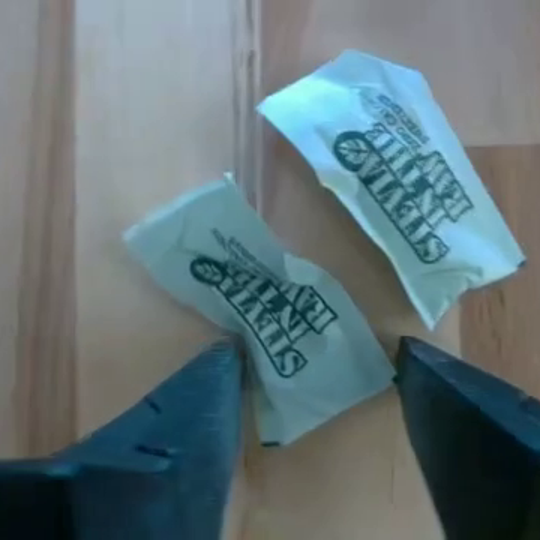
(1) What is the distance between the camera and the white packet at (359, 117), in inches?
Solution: 4.0
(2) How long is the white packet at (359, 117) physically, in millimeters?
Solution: 59
